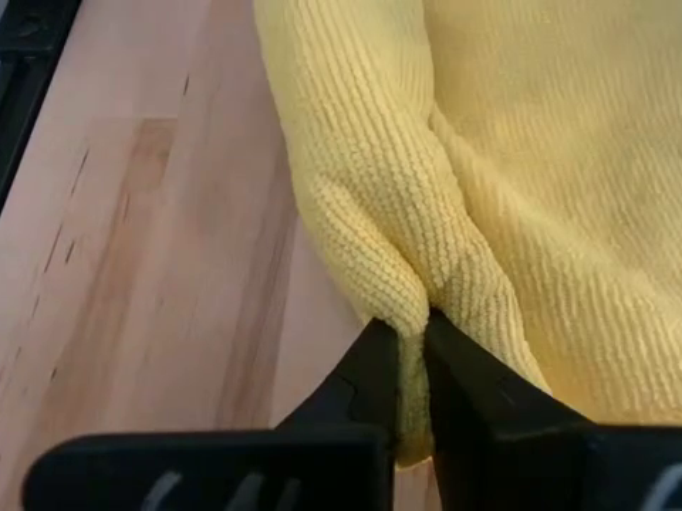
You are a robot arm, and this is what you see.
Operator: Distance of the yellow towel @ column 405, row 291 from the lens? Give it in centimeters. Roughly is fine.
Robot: 10
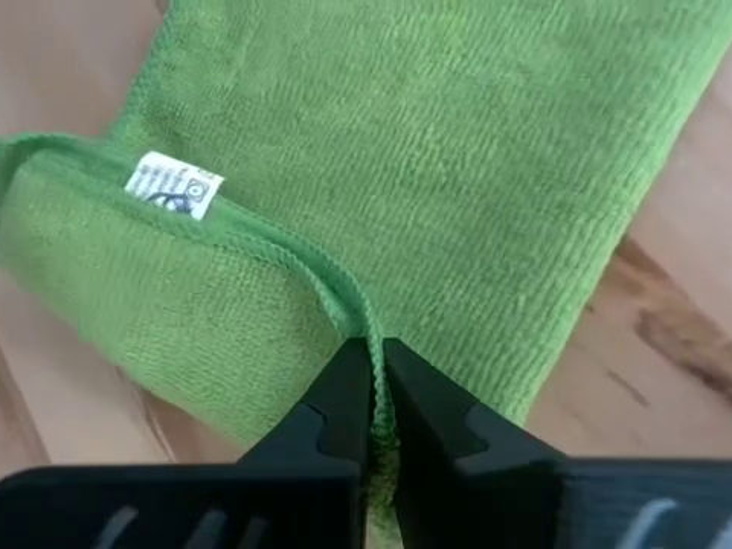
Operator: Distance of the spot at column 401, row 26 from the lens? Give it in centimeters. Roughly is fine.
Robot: 14
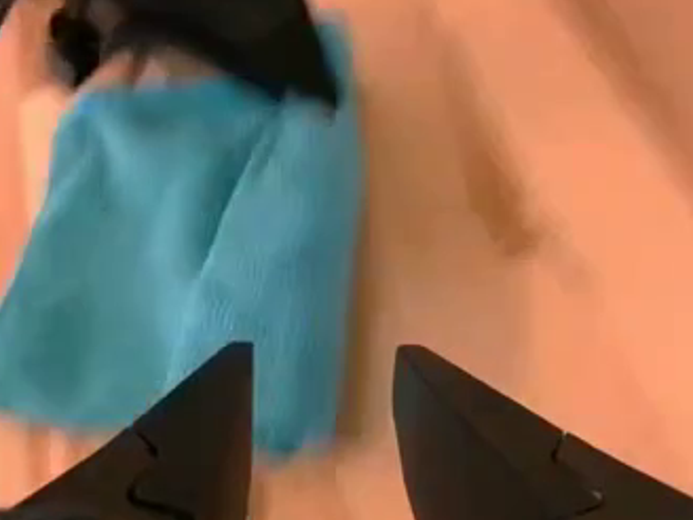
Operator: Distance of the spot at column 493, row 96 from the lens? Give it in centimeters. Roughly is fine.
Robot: 25
